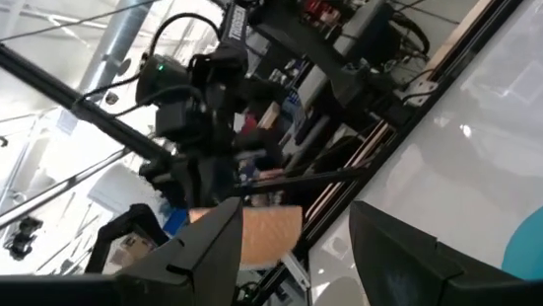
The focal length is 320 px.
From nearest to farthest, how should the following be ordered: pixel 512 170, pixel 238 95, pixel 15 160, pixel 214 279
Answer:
pixel 214 279 < pixel 512 170 < pixel 238 95 < pixel 15 160

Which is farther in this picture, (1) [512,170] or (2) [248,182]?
(2) [248,182]

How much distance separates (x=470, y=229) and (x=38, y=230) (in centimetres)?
371.8

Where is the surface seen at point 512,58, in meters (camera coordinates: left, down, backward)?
(-0.366, -0.143, -0.485)

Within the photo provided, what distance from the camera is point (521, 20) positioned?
53.3 centimetres

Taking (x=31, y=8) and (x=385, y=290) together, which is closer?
(x=385, y=290)

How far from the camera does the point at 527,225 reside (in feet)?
0.81

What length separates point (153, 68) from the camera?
40.4 centimetres

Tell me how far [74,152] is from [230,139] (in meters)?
3.09

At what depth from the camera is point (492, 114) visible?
0.45 metres

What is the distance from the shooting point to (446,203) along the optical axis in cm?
41.7

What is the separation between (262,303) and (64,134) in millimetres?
2782

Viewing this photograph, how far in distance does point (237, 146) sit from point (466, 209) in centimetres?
28.5

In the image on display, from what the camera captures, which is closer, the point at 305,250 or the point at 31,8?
the point at 305,250

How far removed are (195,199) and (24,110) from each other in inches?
109.31

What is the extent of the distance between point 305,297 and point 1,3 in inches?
88.15

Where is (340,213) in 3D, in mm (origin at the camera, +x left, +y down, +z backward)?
(-149, 131, -687)

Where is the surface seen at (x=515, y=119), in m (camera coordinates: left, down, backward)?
(-0.309, -0.042, -0.404)

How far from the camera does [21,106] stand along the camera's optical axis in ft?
7.73

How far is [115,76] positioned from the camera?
8.432 ft

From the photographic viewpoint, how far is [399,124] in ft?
2.08

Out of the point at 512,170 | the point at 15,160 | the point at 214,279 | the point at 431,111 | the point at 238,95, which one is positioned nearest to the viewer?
the point at 214,279

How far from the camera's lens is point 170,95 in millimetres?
380
